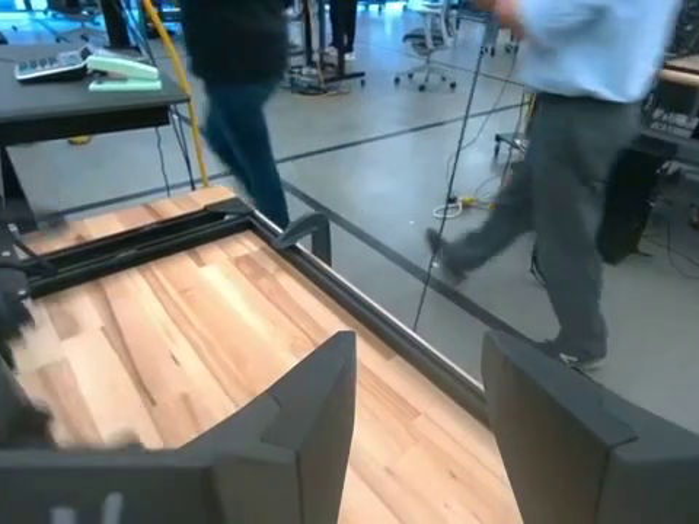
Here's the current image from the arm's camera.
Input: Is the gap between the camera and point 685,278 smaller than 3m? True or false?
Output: true
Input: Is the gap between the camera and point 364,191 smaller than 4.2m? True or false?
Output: true
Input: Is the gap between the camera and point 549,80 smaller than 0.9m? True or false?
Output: false
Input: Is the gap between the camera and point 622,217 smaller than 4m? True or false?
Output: true
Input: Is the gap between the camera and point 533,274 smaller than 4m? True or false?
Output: true
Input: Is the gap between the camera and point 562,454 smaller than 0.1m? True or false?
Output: true
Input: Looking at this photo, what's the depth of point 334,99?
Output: 4.51m
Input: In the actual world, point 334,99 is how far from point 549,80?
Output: 3.56m
